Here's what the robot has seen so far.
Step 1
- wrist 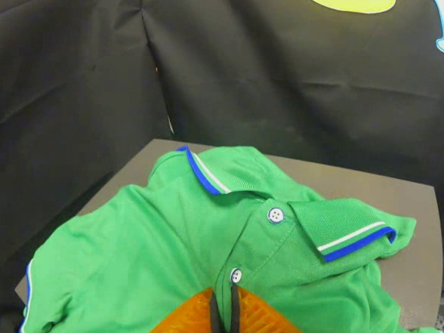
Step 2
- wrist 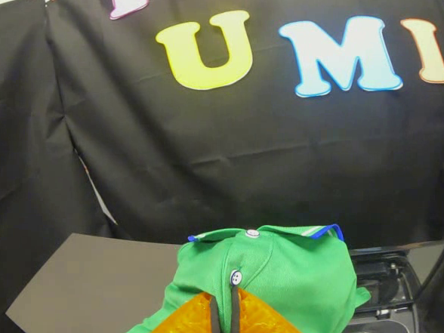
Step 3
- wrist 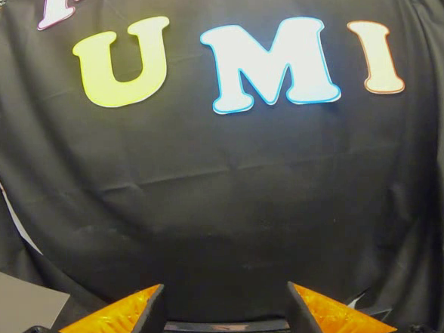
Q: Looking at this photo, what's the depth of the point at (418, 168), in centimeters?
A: approx. 67.5 cm
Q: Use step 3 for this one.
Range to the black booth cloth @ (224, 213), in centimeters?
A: approx. 76.8 cm
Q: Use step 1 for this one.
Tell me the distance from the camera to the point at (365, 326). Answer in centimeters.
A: approx. 10.1 cm
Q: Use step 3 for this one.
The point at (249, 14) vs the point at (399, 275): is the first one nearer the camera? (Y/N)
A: Y
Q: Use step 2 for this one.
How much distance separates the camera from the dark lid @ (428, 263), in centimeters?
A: approx. 25.8 cm
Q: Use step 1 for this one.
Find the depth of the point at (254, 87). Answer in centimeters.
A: approx. 76.3 cm
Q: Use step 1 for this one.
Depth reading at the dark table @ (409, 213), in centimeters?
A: approx. 19.5 cm
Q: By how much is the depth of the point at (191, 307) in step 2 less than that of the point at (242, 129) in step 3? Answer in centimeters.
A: 59.2 cm
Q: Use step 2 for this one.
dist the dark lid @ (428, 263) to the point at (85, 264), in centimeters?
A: approx. 62.6 cm
